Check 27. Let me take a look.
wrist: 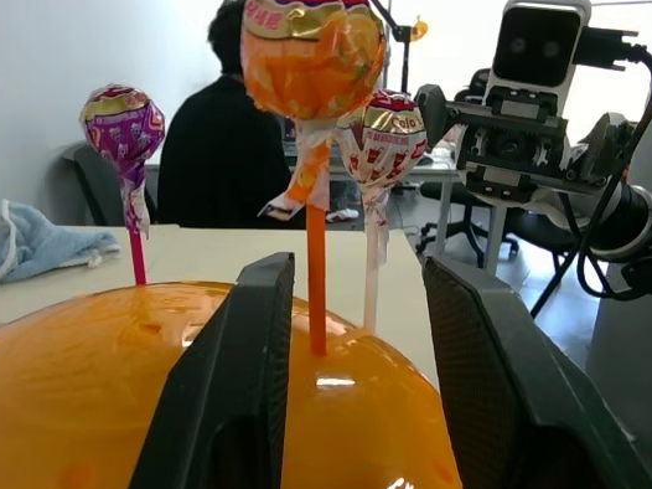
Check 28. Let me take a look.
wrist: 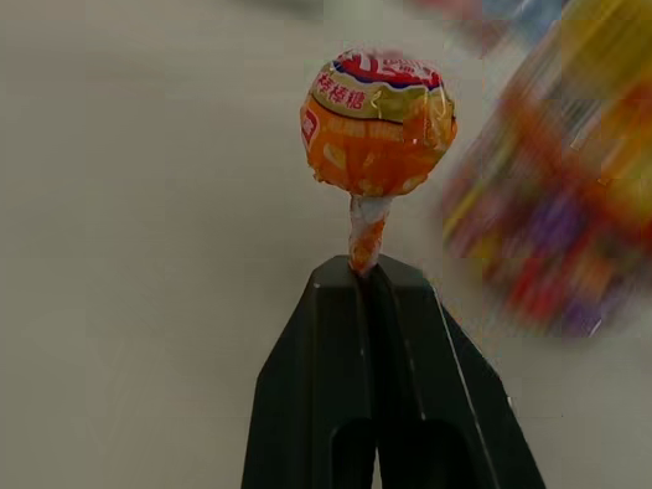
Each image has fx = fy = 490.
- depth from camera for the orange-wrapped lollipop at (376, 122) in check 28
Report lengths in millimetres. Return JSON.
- {"answer_mm": 83}
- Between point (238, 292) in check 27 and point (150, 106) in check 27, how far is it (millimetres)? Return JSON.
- {"answer_mm": 125}
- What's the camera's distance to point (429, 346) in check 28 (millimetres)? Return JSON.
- {"answer_mm": 67}
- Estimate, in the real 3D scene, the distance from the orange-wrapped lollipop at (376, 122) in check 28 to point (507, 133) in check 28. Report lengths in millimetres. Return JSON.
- {"answer_mm": 167}
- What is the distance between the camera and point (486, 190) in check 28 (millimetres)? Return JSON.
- {"answer_mm": 243}
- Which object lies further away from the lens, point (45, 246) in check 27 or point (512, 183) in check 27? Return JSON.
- {"answer": "point (45, 246) in check 27"}
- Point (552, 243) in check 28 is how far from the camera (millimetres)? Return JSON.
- {"answer_mm": 224}
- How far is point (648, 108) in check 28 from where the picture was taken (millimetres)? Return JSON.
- {"answer_mm": 181}
